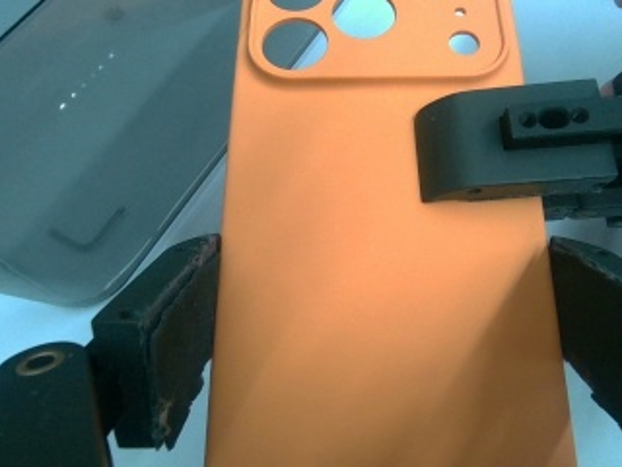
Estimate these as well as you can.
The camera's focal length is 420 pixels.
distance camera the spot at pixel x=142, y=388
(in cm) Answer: 6.4 cm
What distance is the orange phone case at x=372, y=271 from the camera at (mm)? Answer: 85 mm
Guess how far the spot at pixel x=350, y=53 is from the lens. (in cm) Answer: 9.5 cm
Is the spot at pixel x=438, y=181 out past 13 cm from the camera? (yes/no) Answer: No
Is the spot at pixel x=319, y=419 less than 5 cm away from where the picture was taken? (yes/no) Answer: No
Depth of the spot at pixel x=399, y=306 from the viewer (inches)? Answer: 3.3 in
